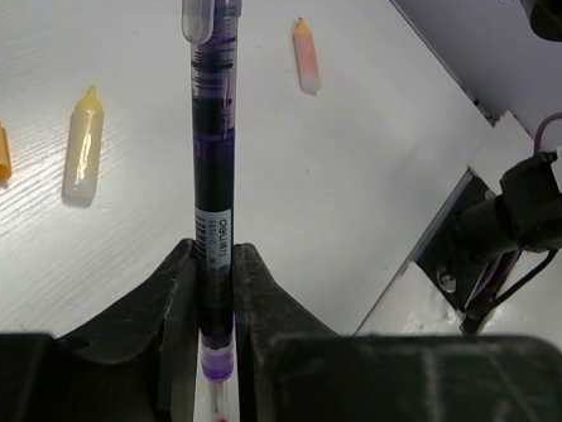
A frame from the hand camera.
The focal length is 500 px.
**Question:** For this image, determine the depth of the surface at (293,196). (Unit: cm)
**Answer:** That's 49.2 cm.

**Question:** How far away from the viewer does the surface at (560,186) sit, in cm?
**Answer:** It's roughly 48.5 cm from the lens.

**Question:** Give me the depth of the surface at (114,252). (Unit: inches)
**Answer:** Around 14.5 in.

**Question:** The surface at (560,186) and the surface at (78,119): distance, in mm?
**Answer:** That's roughly 439 mm.

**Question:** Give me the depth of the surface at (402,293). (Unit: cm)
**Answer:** 52.4 cm or so.

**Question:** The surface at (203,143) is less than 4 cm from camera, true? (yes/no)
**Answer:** no

